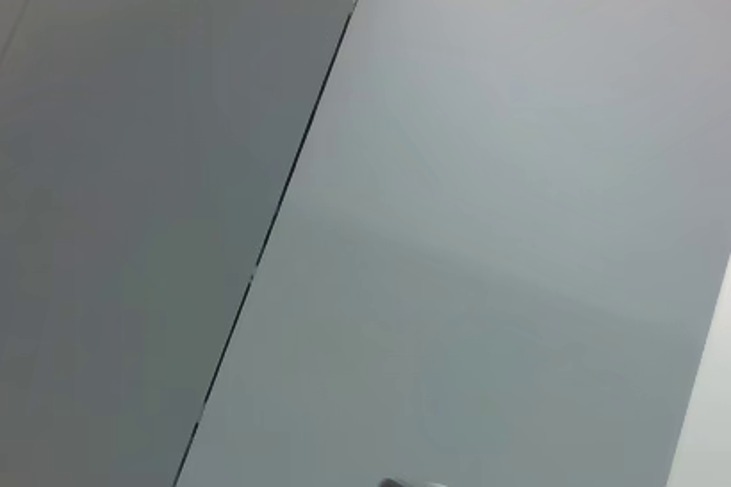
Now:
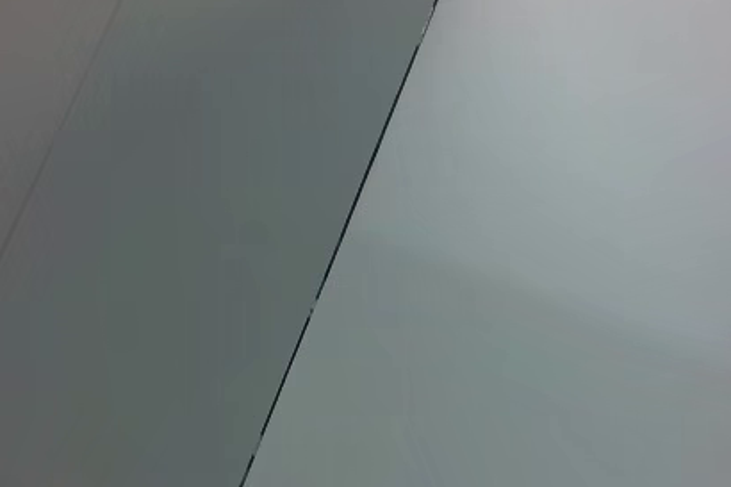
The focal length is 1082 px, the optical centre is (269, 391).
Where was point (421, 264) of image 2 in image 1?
[358, 237]
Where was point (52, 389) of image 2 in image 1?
out of view
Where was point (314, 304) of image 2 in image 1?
[252, 279]
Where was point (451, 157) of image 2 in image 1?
[387, 128]
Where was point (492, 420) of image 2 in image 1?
[432, 393]
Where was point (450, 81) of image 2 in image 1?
[383, 49]
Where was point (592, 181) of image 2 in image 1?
[527, 150]
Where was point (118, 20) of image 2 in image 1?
out of view
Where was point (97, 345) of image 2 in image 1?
[27, 328]
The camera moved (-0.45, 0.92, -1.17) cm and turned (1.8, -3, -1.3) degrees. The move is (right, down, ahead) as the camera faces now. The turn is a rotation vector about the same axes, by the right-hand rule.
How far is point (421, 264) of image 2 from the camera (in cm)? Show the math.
Match in image 1: (358, 237)
Lens distortion: small
With the camera's turn undone = (358, 237) rotated by (-1.8, 3, 1.3) degrees = (418, 273)
Shift in y = 273 - 264 = 9 px, too small to triangulate
Estimated depth: about 102.1 cm
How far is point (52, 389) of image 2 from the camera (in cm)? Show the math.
Match in image 1: out of view, so can't triangulate
Estimated depth: about 71.9 cm
